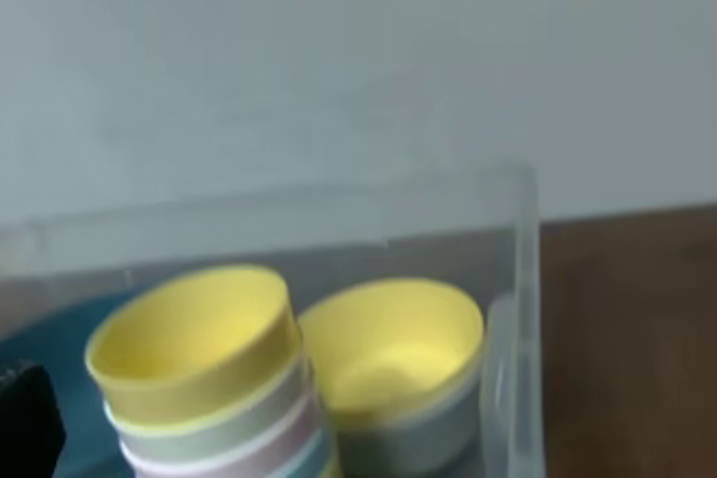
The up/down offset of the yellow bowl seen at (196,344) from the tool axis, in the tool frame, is 0.108 m down.
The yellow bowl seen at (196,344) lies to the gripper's left.
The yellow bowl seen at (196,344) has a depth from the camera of 0.280 m.
